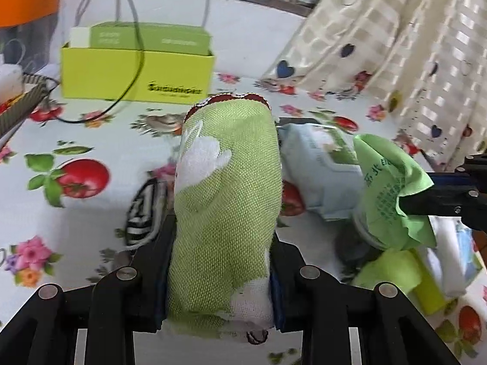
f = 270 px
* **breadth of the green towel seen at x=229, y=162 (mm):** 39
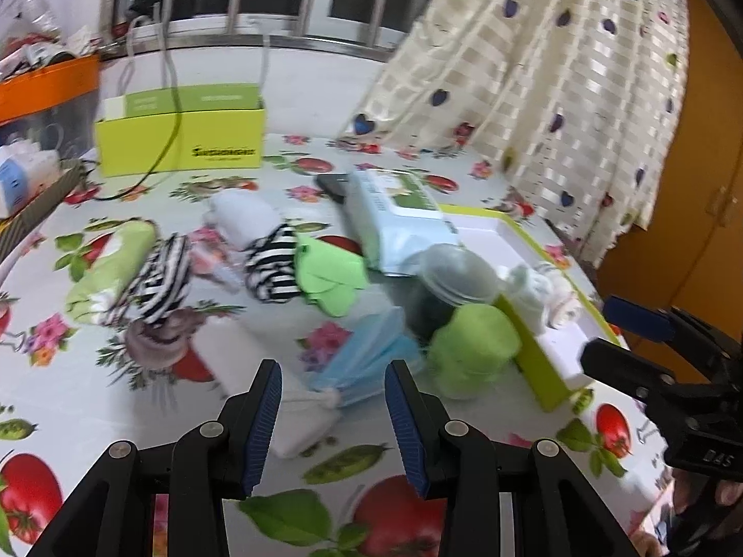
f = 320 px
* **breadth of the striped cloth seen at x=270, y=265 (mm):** 39
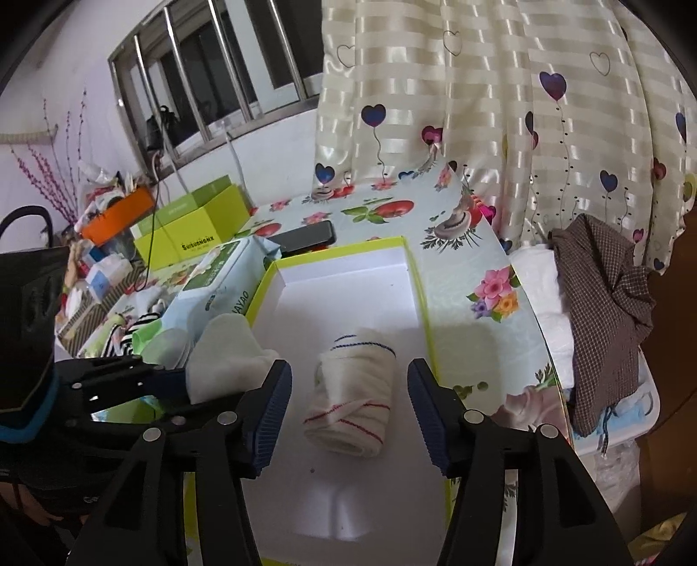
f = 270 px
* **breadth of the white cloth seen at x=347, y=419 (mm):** 44
